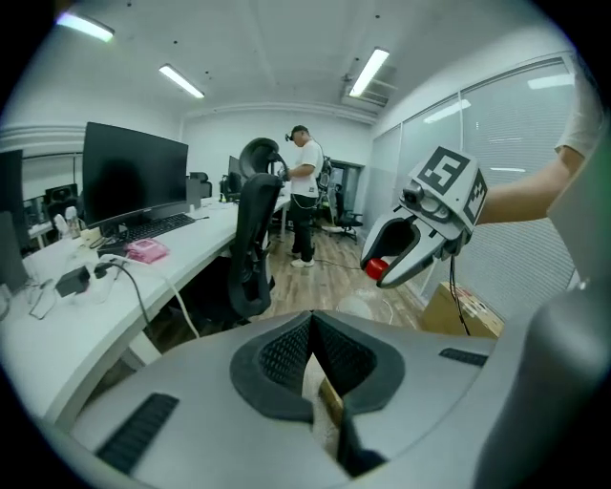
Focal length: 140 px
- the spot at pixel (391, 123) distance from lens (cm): 198
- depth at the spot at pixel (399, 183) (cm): 194
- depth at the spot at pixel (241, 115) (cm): 256
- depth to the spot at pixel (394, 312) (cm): 118
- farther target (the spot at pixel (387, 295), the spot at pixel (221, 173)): spot at pixel (221, 173)
